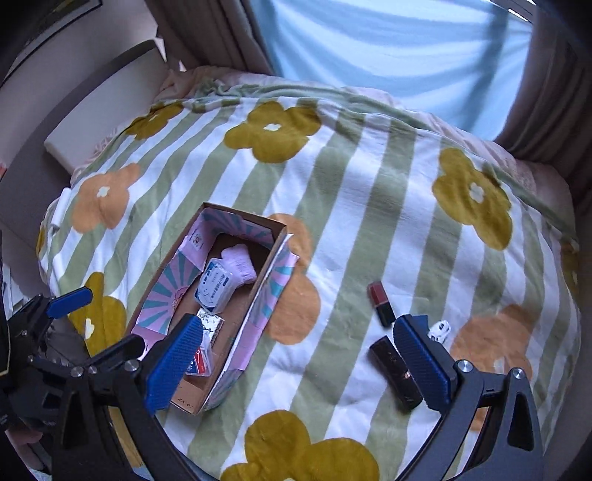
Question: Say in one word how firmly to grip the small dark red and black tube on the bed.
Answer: Gently

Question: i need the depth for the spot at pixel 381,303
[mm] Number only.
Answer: 371

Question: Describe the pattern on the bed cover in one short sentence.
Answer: It has green and white stripes with large mustard and orange flowers.

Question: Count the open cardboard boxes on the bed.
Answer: One box

